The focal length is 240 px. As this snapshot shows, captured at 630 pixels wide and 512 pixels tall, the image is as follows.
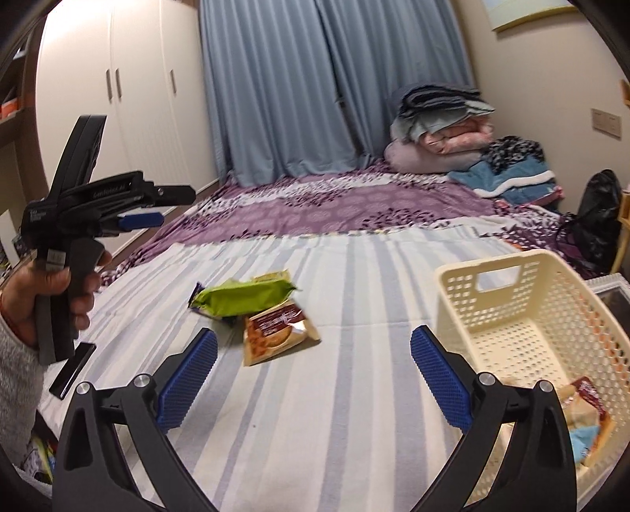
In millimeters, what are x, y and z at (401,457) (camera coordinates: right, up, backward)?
(79, -180, -156)

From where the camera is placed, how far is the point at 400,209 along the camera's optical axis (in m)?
0.878

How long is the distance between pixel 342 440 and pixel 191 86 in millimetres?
1809

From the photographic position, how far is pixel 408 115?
103.5 cm

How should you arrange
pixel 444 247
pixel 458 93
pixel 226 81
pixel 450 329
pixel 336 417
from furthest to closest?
1. pixel 226 81
2. pixel 458 93
3. pixel 444 247
4. pixel 336 417
5. pixel 450 329

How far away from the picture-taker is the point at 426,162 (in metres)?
1.157

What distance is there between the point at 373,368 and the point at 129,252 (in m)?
1.083

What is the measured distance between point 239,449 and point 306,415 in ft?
0.265

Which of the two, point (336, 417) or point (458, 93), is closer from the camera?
point (336, 417)

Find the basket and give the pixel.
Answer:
(524,311)

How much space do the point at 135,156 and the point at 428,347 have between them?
4.218ft

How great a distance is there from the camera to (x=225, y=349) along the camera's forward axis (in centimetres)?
31.8

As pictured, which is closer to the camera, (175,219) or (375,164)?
(175,219)

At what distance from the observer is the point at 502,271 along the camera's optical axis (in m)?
0.344

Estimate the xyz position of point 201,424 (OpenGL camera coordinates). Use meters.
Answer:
(-0.130, -0.190, -0.208)

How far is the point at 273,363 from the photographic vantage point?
287mm

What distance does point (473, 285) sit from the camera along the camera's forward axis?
0.736 feet

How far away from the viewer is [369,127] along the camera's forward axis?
137.8 centimetres
